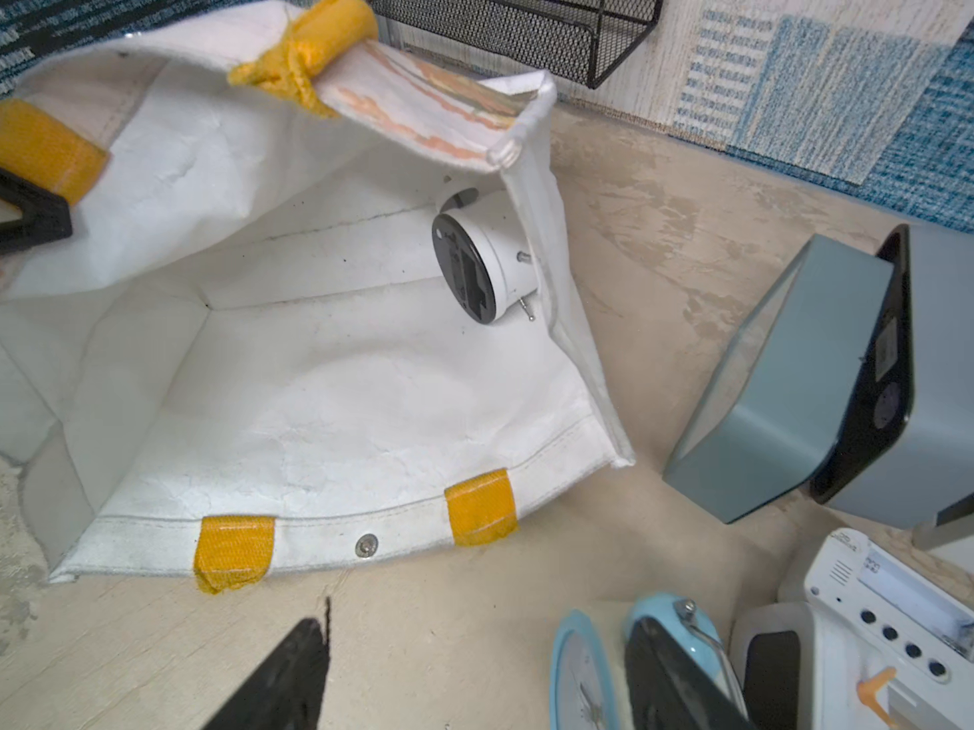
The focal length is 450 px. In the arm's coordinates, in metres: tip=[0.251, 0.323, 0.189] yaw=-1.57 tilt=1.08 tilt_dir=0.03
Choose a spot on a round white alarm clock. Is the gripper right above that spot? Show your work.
Round white alarm clock: pixel (467, 267)
Where the gripper would land: (498, 703)
Error right in the picture: about -0.017 m
Error up in the picture: about 0.235 m
Picture right, in the arm's axes = (cos(yaw), sin(yaw)) = (cos(-1.57), sin(-1.57)) = (0.001, -1.000)
Picture up, in the arm's axes = (-sin(yaw), cos(yaw)) = (1.000, 0.001)
Move = error right * picture right + error up * picture up = -0.017 * (0.001, -1.000) + 0.235 * (1.000, 0.001) = (0.235, 0.017) m
Target = tip + move = (0.251, 0.323) + (0.235, 0.017) = (0.486, 0.340) m
Length of the move = sqrt(0.235^2 + 0.017^2) = 0.236 m
Lined up (within 0.02 m)? 0.236 >= 0.02, so no
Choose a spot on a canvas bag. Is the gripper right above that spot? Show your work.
Canvas bag: pixel (295, 387)
Where the gripper would land: (498, 703)
Error right in the picture: about -0.145 m
Error up in the picture: about 0.178 m
Picture right, in the arm's axes = (cos(yaw), sin(yaw)) = (cos(-1.57), sin(-1.57)) = (0.001, -1.000)
Picture up, in the arm's axes = (-sin(yaw), cos(yaw)) = (1.000, 0.001)
Move = error right * picture right + error up * picture up = -0.145 * (0.001, -1.000) + 0.178 * (1.000, 0.001) = (0.178, 0.145) m
Target = tip + move = (0.251, 0.323) + (0.178, 0.145) = (0.429, 0.468) m
Length of the move = sqrt(0.178^2 + 0.145^2) = 0.230 m
Lined up (within 0.02 m)? 0.230 >= 0.02, so no
